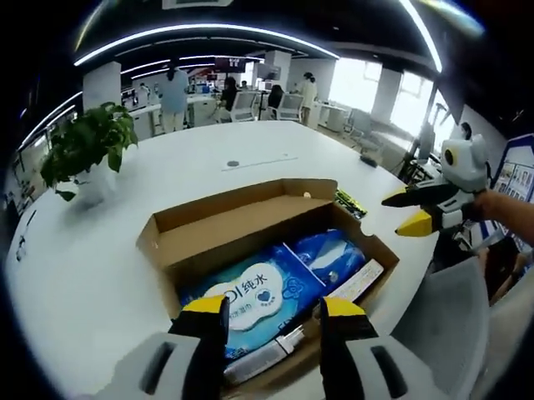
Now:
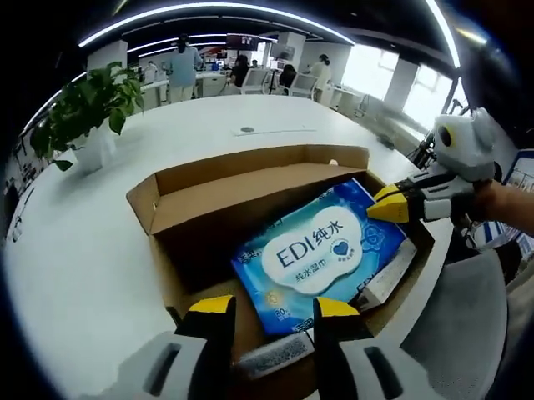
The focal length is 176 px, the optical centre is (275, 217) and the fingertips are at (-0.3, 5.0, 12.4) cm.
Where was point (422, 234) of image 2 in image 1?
[386, 255]
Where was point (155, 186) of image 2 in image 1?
[155, 225]
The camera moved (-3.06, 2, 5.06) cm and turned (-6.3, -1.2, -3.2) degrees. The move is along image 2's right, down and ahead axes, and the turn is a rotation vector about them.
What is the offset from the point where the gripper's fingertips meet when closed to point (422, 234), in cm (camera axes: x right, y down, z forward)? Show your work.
In image 1: (386, 255)
Lens distortion: too large to triangulate
Depth by eye ≈ 18.1 cm
Right of the camera ≈ 20.6 cm
Down from the camera ≈ 2.4 cm
From the fingertips = (right, down, depth) − fingertips = (20.6, 2.4, 18.1) − (-0.3, 5.0, 12.4) = (20.9, -2.6, 5.7) cm
Would closing now pinch that exact spot? no
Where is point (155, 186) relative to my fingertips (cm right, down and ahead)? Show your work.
In image 1: (155, 225)
Lens distortion: too large to triangulate
Depth by eye ≈ 21.2 cm
Right of the camera ≈ -17.6 cm
Down from the camera ≈ -4.6 cm
From the fingertips = (right, down, depth) − fingertips = (-17.6, -4.6, 21.2) − (-0.3, 5.0, 12.4) = (-17.3, -9.6, 8.8) cm
Would closing now pinch that exact spot? no
